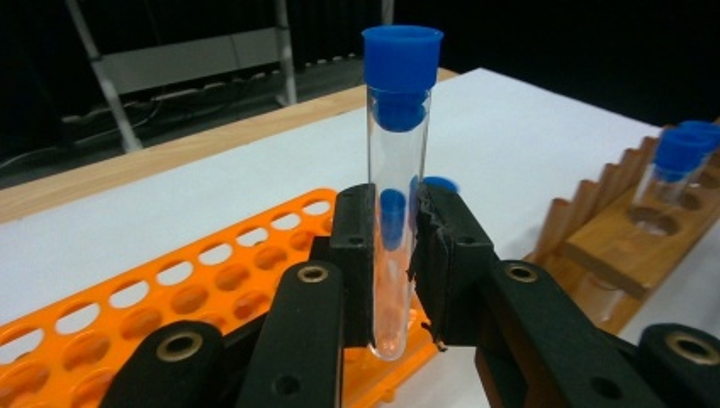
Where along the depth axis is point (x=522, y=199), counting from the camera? 32.8 cm
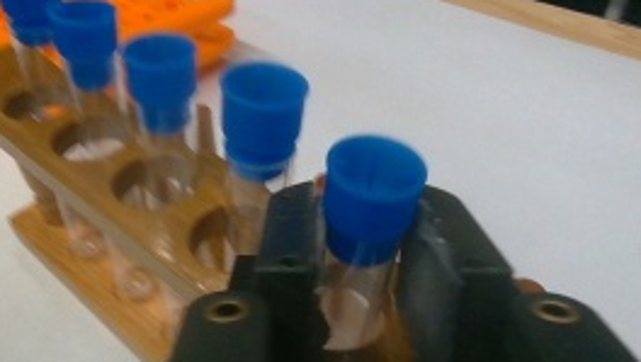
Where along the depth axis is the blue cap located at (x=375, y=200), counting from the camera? 7.9 cm
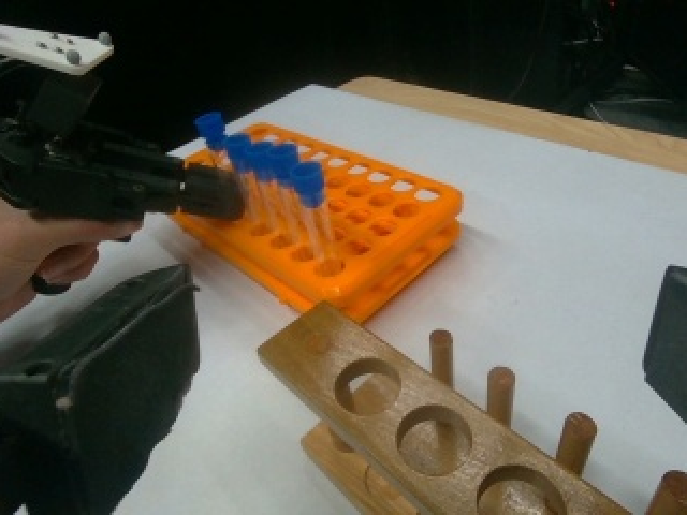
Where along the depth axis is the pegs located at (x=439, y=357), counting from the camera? 18.8 cm
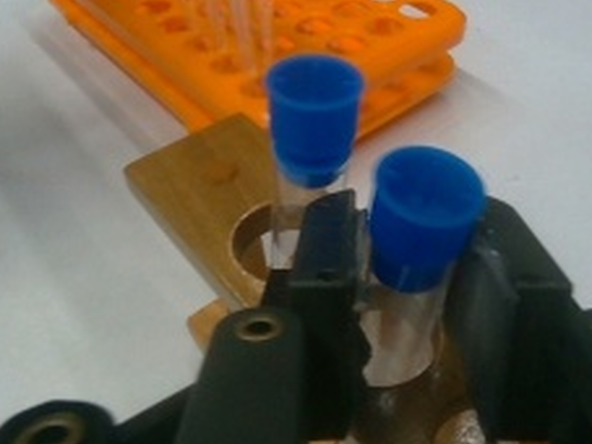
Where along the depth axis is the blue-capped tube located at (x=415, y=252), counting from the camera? 7.2 cm
